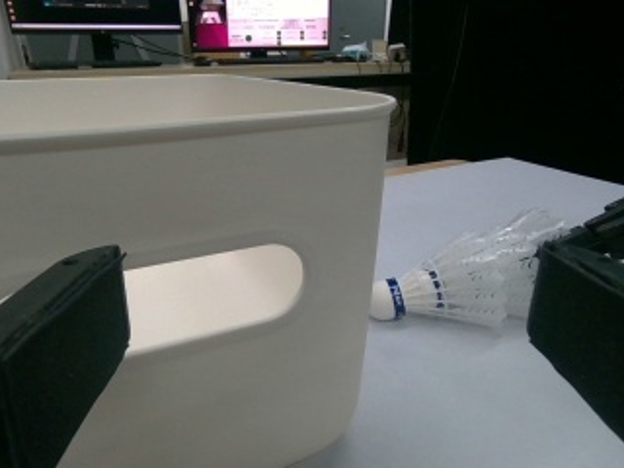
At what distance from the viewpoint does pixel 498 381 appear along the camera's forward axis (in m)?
0.233

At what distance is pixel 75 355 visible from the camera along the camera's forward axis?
6.8 centimetres

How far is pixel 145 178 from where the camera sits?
101 millimetres

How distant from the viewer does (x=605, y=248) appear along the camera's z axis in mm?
258

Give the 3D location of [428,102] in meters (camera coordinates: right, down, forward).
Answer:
(0.424, -0.484, 1.586)

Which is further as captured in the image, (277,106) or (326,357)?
(277,106)

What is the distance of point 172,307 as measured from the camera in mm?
277

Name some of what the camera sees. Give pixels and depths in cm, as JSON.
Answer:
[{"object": "shuttlecock", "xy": [465, 283], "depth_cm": 27.1}]

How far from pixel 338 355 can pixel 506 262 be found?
0.508 ft

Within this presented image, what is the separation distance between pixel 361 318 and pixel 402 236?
10.16 inches

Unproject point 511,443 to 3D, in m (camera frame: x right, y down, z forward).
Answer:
(0.090, 0.094, 0.196)

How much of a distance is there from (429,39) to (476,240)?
143.7 centimetres

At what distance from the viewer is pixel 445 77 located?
1.499 metres

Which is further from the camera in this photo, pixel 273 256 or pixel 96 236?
pixel 273 256

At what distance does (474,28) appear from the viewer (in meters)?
1.380

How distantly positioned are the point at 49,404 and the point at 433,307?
0.246 m

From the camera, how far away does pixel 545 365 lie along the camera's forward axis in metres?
0.245

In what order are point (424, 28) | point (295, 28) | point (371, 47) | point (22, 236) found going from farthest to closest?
point (371, 47)
point (295, 28)
point (424, 28)
point (22, 236)
